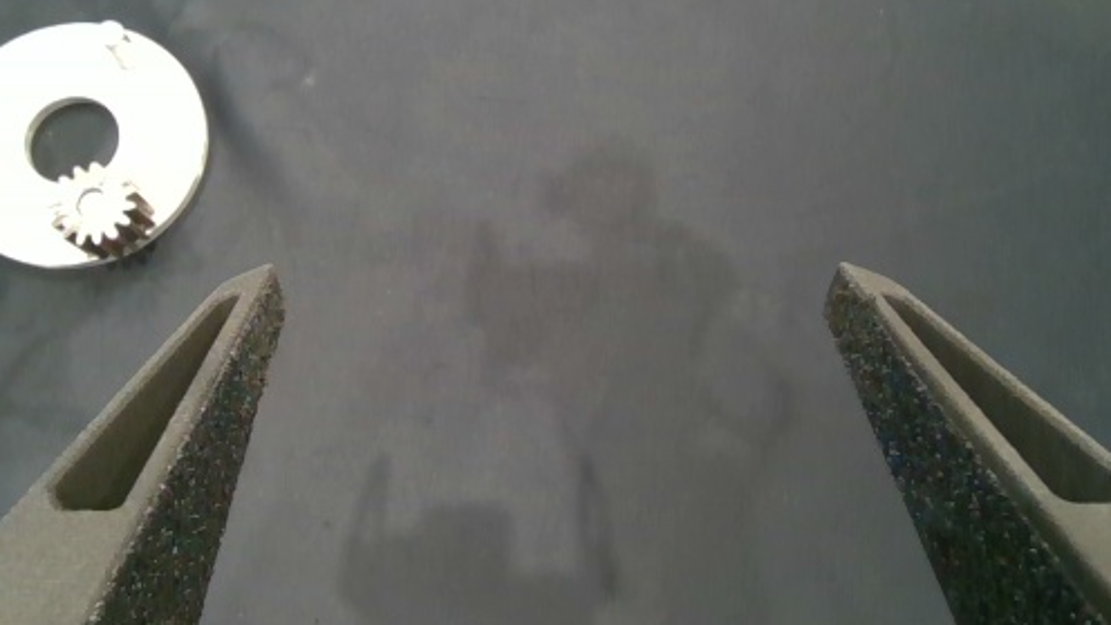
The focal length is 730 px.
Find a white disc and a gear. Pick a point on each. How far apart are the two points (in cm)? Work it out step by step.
White disc: pixel (70, 63), depth ≈ 38.5 cm
Gear: pixel (101, 211), depth ≈ 35.6 cm
Gap across the image ≈ 9.0 cm
Depth gap = 38.5 - 35.6 = 2.9 cm
Distance = √(gap across the image² + depth gap²) = √(9.0² + 2.9²) = 9.5 cm
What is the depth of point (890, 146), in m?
0.406
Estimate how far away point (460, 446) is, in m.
0.362
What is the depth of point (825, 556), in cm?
35.7
